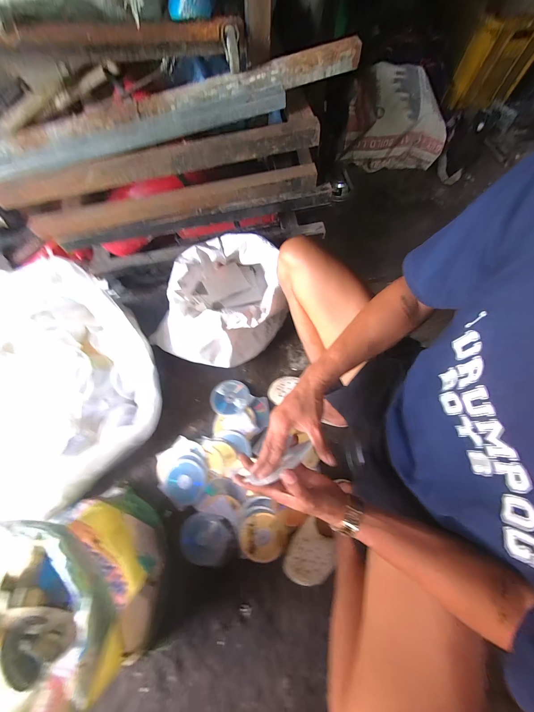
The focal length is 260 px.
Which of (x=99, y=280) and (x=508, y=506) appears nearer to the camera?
(x=508, y=506)

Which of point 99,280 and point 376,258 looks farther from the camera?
point 376,258

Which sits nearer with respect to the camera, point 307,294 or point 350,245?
point 307,294

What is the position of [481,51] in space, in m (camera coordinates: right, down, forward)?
(0.900, -1.276, 1.081)

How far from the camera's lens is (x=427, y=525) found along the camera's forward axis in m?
0.373

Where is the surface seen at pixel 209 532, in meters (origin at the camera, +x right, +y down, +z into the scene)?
(-0.152, 0.472, 0.690)

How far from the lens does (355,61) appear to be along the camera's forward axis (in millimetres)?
562

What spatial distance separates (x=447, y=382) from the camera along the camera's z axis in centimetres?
32.3

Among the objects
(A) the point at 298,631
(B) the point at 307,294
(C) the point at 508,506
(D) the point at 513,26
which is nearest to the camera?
(C) the point at 508,506

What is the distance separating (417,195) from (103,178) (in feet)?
3.933

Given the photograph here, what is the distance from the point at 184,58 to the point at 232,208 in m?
0.321

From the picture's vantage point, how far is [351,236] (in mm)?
1064

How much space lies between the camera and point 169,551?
2.241 feet

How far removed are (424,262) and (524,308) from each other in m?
0.156

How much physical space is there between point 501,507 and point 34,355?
95.9cm

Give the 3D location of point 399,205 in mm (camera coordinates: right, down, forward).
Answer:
(574, -653, 1116)

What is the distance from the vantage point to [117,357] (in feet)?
2.229

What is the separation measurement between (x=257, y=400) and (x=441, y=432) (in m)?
0.548

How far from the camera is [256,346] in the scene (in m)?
0.807

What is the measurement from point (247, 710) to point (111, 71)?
4.800 ft

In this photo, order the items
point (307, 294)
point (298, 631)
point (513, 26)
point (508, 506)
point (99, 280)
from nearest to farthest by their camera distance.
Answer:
point (508, 506) → point (307, 294) → point (298, 631) → point (99, 280) → point (513, 26)

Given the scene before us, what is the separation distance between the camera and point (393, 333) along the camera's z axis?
43.4 centimetres

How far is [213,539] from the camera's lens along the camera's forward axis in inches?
26.93
